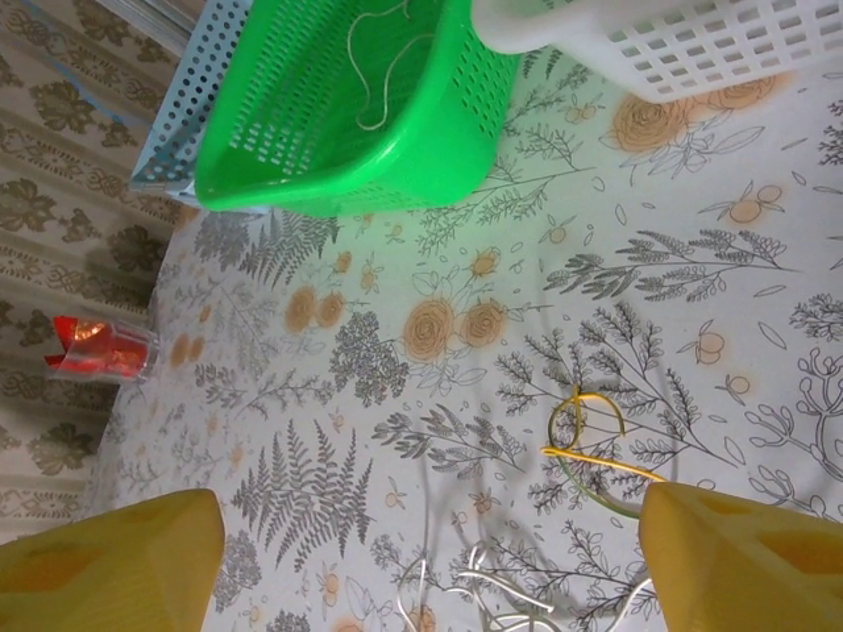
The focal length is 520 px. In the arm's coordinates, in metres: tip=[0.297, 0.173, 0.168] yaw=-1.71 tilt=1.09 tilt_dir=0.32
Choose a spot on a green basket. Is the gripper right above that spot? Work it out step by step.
Green basket: at (285, 144)
Where the gripper would land: (687, 541)
Gap right in the image ≈ -0.239 m
Gap up in the image ≈ 0.328 m
Image right, in the arm's axes = (cos(yaw), sin(yaw)) = (cos(-1.71), sin(-1.71)) = (-0.139, -0.990)
Image up, in the arm's axes = (-sin(yaw), cos(yaw)) = (0.990, -0.139)
Move = gap right × image right + gap up × image up = -0.239 × (-0.139, -0.990) + 0.328 × (0.990, -0.139) = (0.358, 0.191) m
New position = tip + move = (0.297, 0.173) + (0.358, 0.191) = (0.655, 0.364) m
Length of the move = √(0.358² + 0.191²) = 0.406 m
Lined up (within 0.02 m)? 0.406 ≥ 0.02, so no
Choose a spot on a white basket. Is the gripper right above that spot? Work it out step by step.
White basket: at (665, 49)
Where the gripper would land: (687, 541)
Gap right in the image ≈ 0.053 m, ignoring height (the point only appears left of the landing spot because of the viewpoint)
Gap up in the image ≈ 0.176 m
Image right, in the arm's axes = (cos(yaw), sin(yaw)) = (cos(-1.71), sin(-1.71)) = (-0.139, -0.990)
Image up, in the arm's axes = (-sin(yaw), cos(yaw)) = (0.990, -0.139)
Move = gap right × image right + gap up × image up = 0.053 × (-0.139, -0.990) + 0.176 × (0.990, -0.139) = (0.167, -0.077) m
New position = tip + move = (0.297, 0.173) + (0.167, -0.077) = (0.464, 0.096) m
Length of the move = √(0.167² + (-0.077)²) = 0.184 m
Lined up (within 0.02 m)? 0.184 ≥ 0.02, so no
